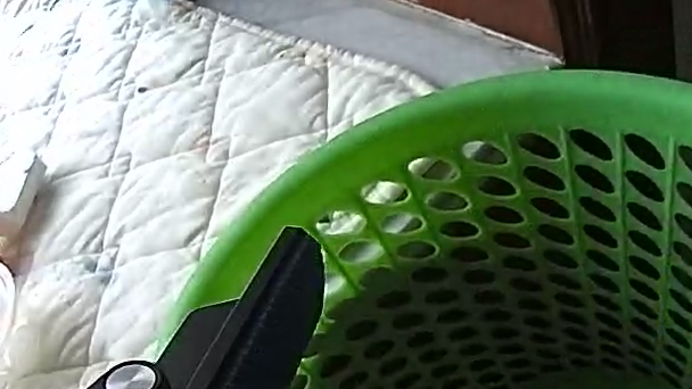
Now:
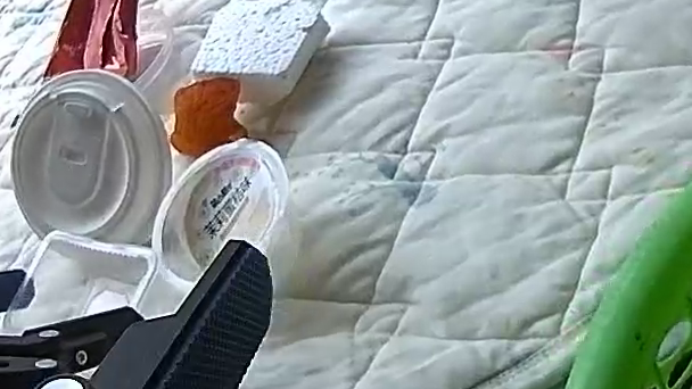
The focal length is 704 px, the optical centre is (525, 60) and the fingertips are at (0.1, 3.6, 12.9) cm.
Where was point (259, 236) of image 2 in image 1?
[4, 330]
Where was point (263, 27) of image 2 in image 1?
out of view
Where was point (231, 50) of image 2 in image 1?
out of view
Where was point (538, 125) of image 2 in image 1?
[183, 210]
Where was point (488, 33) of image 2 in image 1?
[152, 145]
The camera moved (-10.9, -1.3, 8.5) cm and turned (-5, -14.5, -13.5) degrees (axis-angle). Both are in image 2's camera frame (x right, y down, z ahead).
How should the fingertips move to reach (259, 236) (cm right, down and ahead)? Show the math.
Same point in image 1: (4, 330)
Lens distortion: too large to triangulate
Depth: about 24.8 cm
Right of the camera: about -10.1 cm
Down from the camera: about 6.7 cm
Offset = (right, down, depth) - fingertips = (-10.1, 6.7, 24.8) - (0.1, 3.6, 12.9) = (-10.2, 3.1, 11.9) cm
Between the fingers? no
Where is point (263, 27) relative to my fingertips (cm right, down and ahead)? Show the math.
Same point in image 1: out of view, so can't triangulate
Depth: about 35.1 cm
Right of the camera: about -13.7 cm
Down from the camera: about -1.7 cm
Offset = (right, down, depth) - fingertips = (-13.7, -1.7, 35.1) - (0.1, 3.6, 12.9) = (-13.8, -5.3, 22.2) cm
Between the fingers? no
